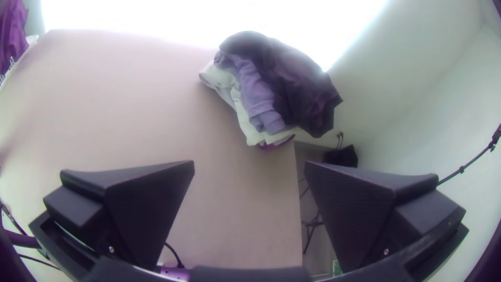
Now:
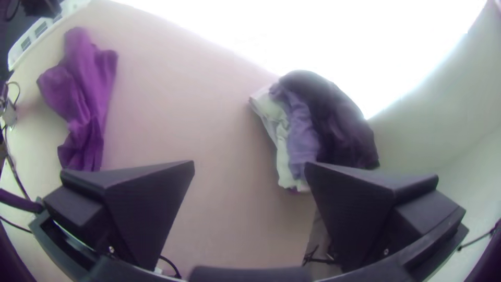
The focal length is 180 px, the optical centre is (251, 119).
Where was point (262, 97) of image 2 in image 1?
[209, 69]
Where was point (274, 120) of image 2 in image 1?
[227, 86]
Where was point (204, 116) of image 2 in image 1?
[161, 102]
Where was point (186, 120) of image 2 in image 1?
[146, 110]
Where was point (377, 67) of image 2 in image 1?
[320, 20]
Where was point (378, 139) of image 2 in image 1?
[341, 88]
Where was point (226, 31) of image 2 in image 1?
[167, 24]
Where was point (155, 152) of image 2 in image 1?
[124, 148]
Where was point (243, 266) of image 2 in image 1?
[240, 236]
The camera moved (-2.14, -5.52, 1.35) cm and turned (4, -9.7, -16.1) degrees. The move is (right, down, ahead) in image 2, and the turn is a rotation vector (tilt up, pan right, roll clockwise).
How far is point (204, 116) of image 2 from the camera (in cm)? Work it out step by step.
Match in image 1: (161, 102)
Lens distortion: too large to triangulate
Depth: about 42.3 cm
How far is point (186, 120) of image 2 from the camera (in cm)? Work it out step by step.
Match in image 1: (146, 110)
Lens distortion: too large to triangulate
Depth: about 39.9 cm
